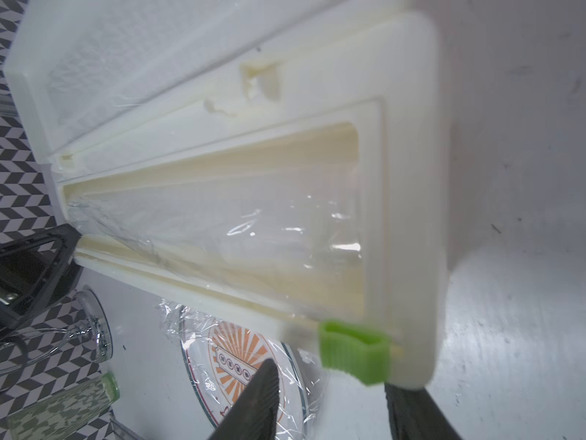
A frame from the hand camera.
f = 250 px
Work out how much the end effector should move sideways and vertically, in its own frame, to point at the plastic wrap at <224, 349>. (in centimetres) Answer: left: 8.7, down: 13.1
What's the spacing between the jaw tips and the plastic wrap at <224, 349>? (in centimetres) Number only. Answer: 19.1
